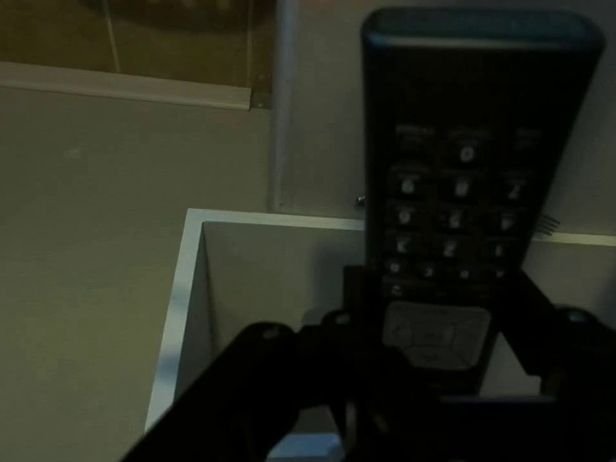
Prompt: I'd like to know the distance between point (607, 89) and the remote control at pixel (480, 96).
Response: 11.2 inches.

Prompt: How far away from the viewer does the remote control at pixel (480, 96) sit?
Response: 3.8 inches.

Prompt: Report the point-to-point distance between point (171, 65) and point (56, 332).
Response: 29.4 inches.

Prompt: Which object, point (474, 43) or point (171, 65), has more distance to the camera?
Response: Point (171, 65).

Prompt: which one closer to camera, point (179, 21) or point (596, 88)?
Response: Point (596, 88).

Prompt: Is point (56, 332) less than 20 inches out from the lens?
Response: Nope.

